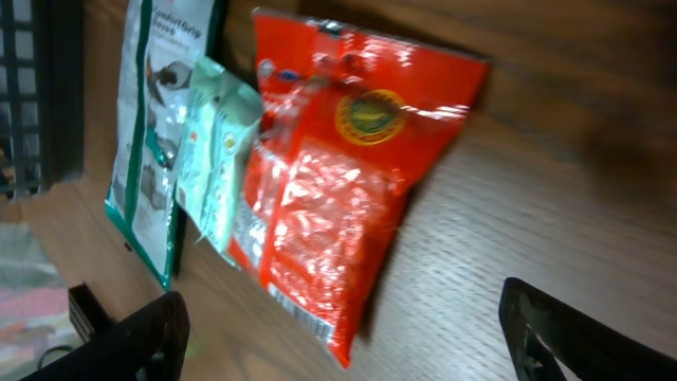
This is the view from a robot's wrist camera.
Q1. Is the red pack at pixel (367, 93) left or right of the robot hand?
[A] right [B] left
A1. [A]

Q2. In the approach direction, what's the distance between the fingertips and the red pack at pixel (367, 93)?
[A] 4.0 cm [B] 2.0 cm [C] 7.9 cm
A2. [C]

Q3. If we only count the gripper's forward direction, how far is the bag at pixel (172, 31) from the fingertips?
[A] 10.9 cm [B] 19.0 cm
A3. [B]

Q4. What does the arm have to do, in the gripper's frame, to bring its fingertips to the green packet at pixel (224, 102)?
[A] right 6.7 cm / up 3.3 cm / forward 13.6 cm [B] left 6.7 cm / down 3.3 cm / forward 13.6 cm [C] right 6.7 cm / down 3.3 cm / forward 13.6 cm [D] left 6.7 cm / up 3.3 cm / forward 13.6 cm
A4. [D]

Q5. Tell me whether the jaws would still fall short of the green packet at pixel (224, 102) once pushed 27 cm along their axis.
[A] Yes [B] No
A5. [B]

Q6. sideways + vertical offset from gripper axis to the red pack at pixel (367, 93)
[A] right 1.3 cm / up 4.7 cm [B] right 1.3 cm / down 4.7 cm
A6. [A]

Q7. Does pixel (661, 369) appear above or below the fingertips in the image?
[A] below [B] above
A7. [A]

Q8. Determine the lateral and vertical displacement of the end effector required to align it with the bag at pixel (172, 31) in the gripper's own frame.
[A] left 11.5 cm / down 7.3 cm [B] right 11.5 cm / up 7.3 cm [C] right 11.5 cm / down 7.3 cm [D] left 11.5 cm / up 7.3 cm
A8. [D]

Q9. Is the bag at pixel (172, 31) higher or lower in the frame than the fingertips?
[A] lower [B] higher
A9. [B]

